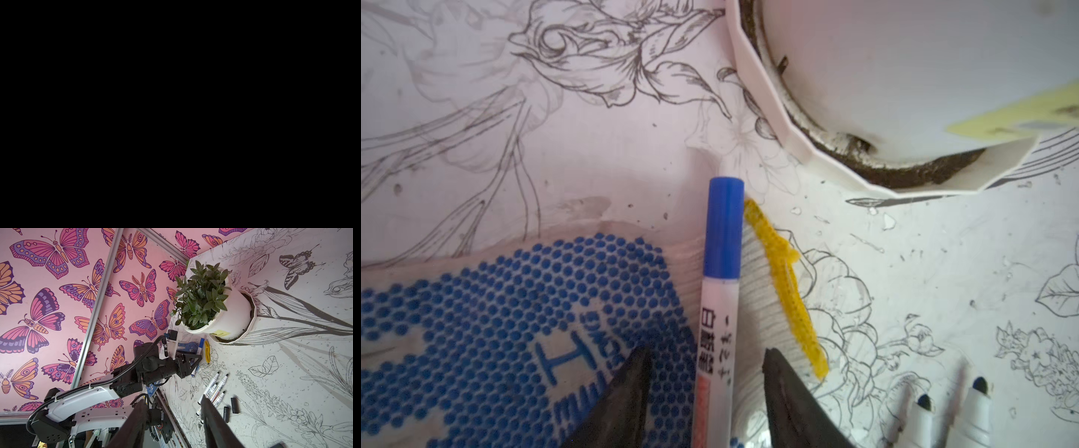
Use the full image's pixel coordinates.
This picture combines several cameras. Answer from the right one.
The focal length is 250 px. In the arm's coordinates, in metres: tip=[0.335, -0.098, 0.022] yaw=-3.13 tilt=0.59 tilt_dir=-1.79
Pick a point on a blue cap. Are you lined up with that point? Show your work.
Blue cap: at (724, 229)
Spot straight below the gripper: (703, 364)
Error right in the image ≈ 0.007 m
Error up in the image ≈ 0.046 m
Image right, in the arm's axes = (cos(yaw), sin(yaw)) = (cos(-3.13), sin(-3.13)) = (-1.000, -0.012)
Image up, in the arm's axes = (-sin(yaw), cos(yaw)) = (0.012, -1.000)
Move = error right · image right + error up · image up = 0.007 · (-1.000, -0.012) + 0.046 · (0.012, -1.000) = (-0.006, -0.046) m
Goal = tip + move = (0.335, -0.098) + (-0.006, -0.046) = (0.329, -0.144) m
Distance to move = √((-0.006)² + (-0.046)²) = 0.046 m
Lined up (within 0.02 m)? 0.046 ≥ 0.02, so no
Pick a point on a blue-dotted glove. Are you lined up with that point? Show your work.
Blue-dotted glove: at (496, 310)
Spot straight below the gripper: (703, 364)
Error right in the image ≈ -0.074 m
Error up in the image ≈ 0.020 m
Image right, in the arm's axes = (cos(yaw), sin(yaw)) = (cos(-3.13), sin(-3.13)) = (-1.000, -0.012)
Image up, in the arm's axes = (-sin(yaw), cos(yaw)) = (0.012, -1.000)
Move = error right · image right + error up · image up = -0.074 · (-1.000, -0.012) + 0.020 · (0.012, -1.000) = (0.074, -0.019) m
Goal = tip + move = (0.335, -0.098) + (0.074, -0.019) = (0.409, -0.117) m
Distance to move = √(0.074² + (-0.019)²) = 0.076 m
Lined up (within 0.02 m)? 0.076 ≥ 0.02, so no
